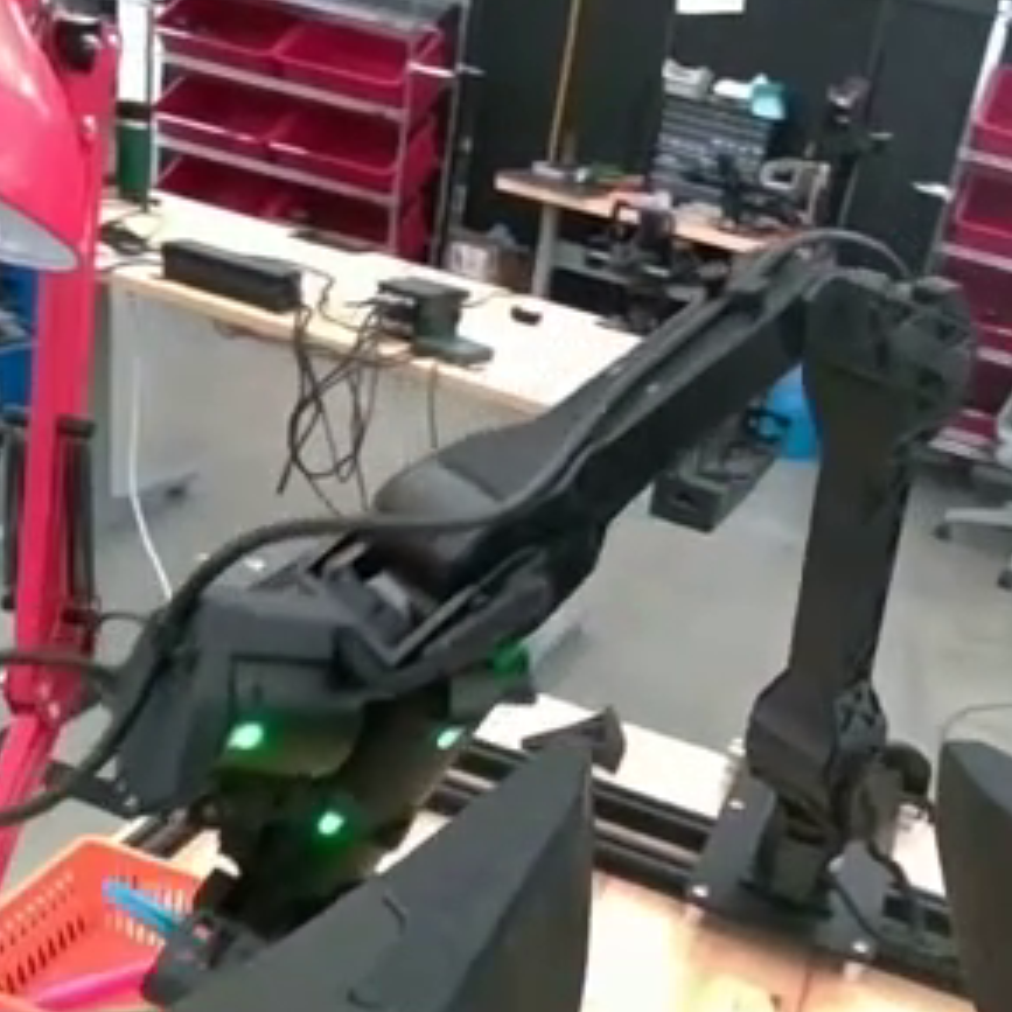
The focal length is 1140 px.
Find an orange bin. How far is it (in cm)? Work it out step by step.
Location: (57, 940)
Opposite edges: (24, 882), (98, 971)
Apparent span = sqrt((98 - 24)^2 + (971 - 882)^2) = 116 px
Physical span: about 6.4 cm
Distance from the camera = focal length * physical span / apparent span = 1140 * 6.4 / 116 = 62.9 cm
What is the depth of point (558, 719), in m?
0.92
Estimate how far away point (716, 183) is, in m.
4.85
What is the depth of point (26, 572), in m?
0.45
